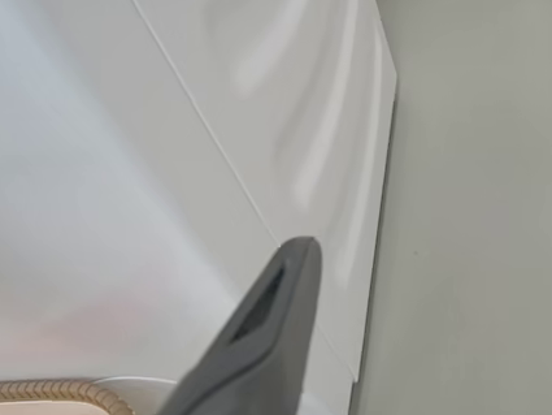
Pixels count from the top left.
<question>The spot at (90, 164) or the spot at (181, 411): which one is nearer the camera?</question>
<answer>That would be the spot at (181, 411).</answer>
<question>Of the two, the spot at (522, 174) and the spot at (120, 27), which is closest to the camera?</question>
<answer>The spot at (120, 27), it seems.</answer>
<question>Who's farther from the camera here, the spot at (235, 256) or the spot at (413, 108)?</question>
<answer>The spot at (413, 108) is the more distant one.</answer>
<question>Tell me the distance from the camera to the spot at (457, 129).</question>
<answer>The depth is 0.66 m.</answer>
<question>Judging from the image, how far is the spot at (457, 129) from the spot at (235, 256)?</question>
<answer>Approximately 0.39 m.</answer>
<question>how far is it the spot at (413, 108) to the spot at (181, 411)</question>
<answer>Roughly 0.67 m in a straight line.</answer>
